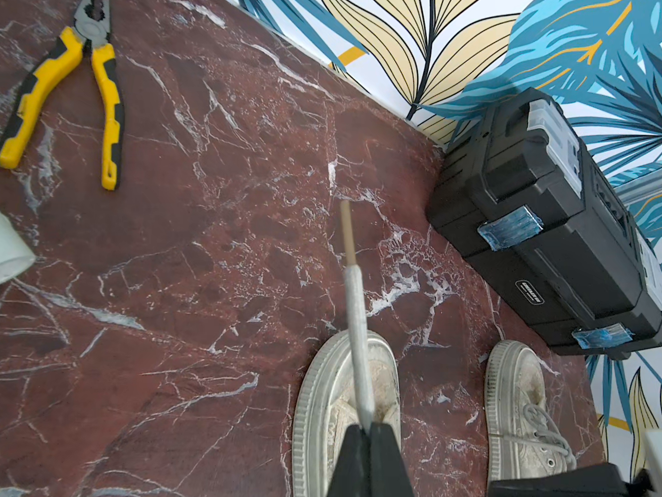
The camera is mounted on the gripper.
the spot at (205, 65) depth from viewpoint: 37.9 centimetres
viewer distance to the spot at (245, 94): 39.6 centimetres
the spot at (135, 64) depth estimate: 33.7 centimetres
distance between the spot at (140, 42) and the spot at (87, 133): 11.2 centimetres
